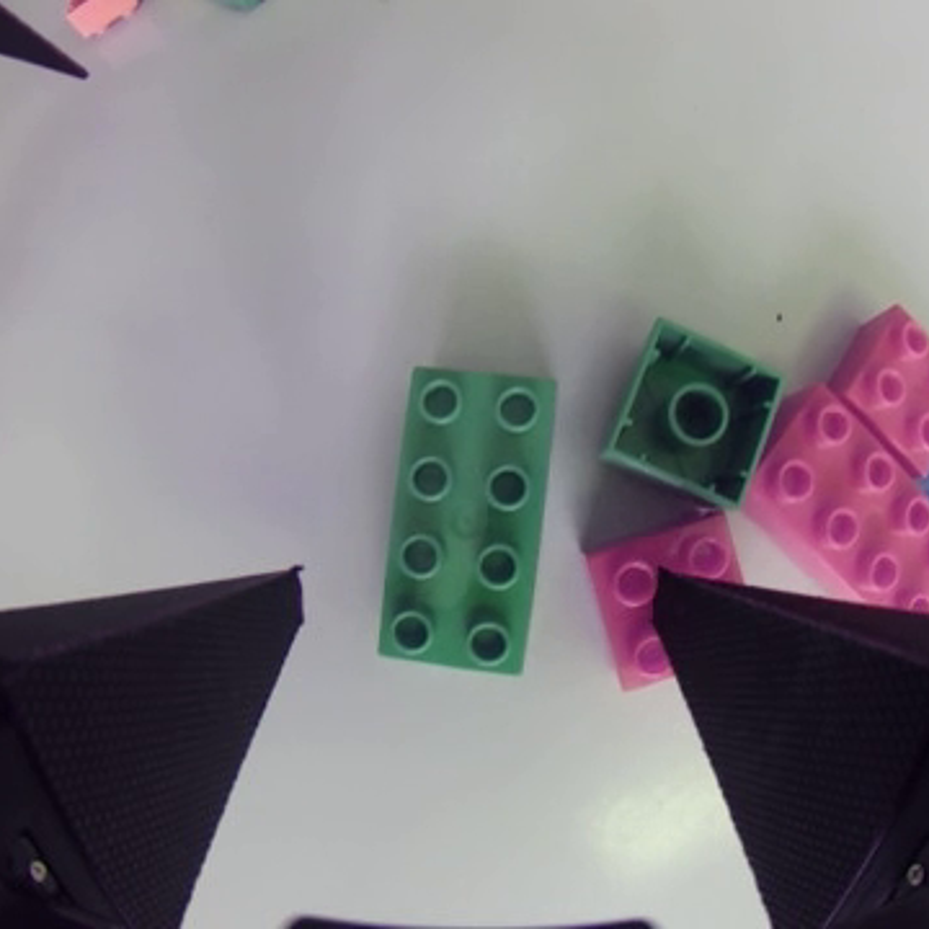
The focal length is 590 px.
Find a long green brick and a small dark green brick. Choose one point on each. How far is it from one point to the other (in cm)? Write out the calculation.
Long green brick: at (470, 519), depth ≈ 12.0 cm
Small dark green brick: at (690, 416), depth ≈ 12.3 cm
Gap in the image plane ≈ 5.2 cm
Depth gap = 12.3 - 12.0 = 0.3 cm
Straight-line distance = √(gap in the image plane² + depth gap²) = √(5.2² + 0.3²) = 5.2 cm
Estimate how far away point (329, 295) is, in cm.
15.1
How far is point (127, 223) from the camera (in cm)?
16.2
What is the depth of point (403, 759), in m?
0.133
